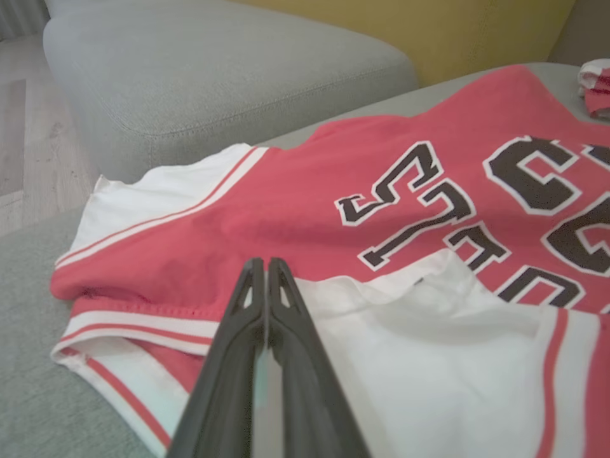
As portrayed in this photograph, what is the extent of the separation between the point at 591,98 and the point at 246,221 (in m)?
0.35

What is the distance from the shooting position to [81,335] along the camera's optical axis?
0.12m

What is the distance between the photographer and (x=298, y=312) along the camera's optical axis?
0.276 ft

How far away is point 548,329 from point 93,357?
17.6cm

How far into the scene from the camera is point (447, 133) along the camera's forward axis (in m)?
0.19

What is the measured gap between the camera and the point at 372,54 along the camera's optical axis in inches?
22.70

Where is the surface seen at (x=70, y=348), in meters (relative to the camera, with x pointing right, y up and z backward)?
(-0.100, -0.051, -0.118)

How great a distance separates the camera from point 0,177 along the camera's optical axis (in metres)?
0.83

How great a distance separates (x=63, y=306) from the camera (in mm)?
138

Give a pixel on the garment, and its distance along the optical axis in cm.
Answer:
(303,209), 16.2 cm

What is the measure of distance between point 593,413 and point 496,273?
65 mm

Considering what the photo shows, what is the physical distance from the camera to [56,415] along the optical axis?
0.10 m

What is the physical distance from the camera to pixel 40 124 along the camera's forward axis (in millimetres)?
1086

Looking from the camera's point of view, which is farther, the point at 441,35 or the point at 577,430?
the point at 441,35

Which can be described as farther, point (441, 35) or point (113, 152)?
point (441, 35)

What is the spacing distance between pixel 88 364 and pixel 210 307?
0.06 meters

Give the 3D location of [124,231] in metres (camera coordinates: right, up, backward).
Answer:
(-0.103, -0.001, -0.166)

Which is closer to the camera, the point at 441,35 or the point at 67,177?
the point at 441,35
